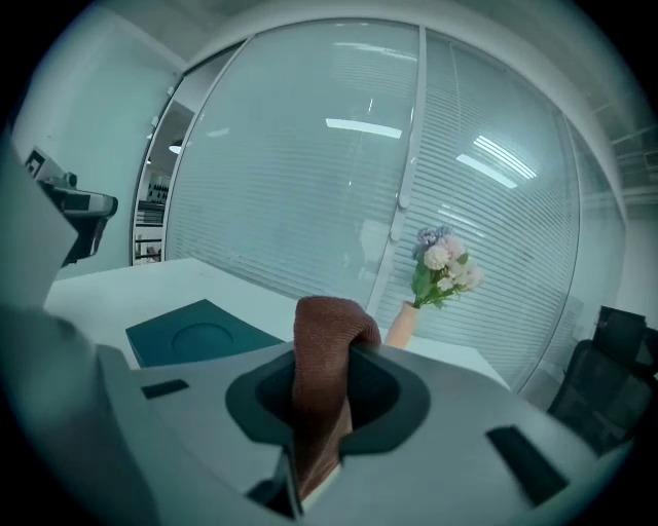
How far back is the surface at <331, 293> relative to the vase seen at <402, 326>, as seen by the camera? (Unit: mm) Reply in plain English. 169 millimeters.
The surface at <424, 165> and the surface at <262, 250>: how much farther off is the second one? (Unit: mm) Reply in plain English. 126 millimeters farther.
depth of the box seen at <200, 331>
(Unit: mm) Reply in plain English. 172 millimeters or so.
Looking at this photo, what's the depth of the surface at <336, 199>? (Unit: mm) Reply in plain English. About 465 millimeters from the camera.
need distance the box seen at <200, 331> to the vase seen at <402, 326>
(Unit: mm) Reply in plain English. 391 millimeters
